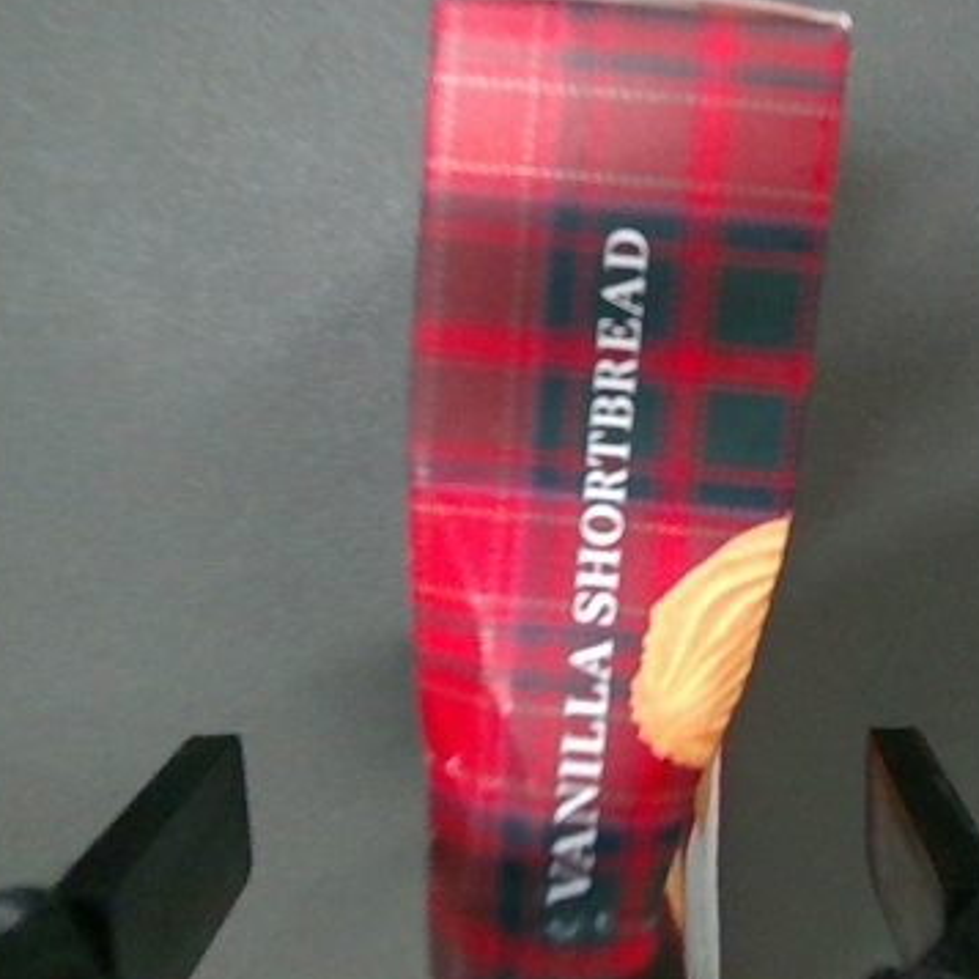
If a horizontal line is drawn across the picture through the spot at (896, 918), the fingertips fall above it.
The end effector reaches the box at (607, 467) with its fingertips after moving 10 mm right, 55 mm up and 50 mm back.
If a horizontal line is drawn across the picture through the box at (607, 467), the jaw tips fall below it.
